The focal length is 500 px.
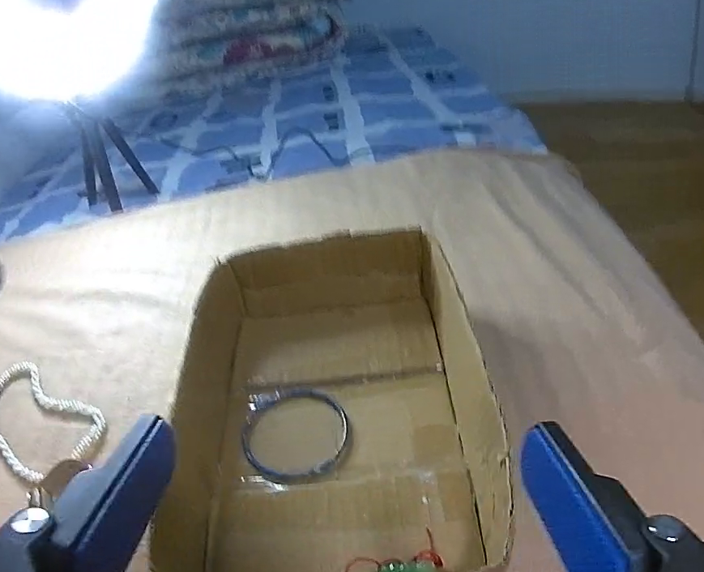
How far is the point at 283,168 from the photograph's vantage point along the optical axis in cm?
66.6

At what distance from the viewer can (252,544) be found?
25.4cm

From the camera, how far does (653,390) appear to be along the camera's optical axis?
11.96 inches

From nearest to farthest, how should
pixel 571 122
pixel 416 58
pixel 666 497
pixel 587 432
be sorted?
pixel 666 497
pixel 587 432
pixel 416 58
pixel 571 122

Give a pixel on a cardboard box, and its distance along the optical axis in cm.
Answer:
[464,339], 29.6 cm

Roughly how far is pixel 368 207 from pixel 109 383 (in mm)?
320

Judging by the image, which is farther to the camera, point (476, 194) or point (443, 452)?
point (476, 194)

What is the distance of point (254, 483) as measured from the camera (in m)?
0.289

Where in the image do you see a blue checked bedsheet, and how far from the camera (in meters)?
[324,109], 0.872 meters

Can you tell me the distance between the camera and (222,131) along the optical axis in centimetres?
85.8

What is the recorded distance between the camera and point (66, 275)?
0.519m

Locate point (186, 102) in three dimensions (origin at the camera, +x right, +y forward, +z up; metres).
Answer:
(-0.380, 1.052, 0.423)

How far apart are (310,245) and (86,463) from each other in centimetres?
24.1

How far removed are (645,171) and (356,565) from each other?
4.505ft

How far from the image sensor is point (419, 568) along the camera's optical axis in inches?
9.01

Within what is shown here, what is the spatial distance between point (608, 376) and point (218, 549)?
0.283m

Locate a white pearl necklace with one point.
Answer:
(40,409)

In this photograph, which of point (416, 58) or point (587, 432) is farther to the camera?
point (416, 58)

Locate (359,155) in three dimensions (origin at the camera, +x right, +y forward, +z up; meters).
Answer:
(0.010, 0.676, 0.180)

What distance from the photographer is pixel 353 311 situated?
0.402 meters

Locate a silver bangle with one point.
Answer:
(296, 433)
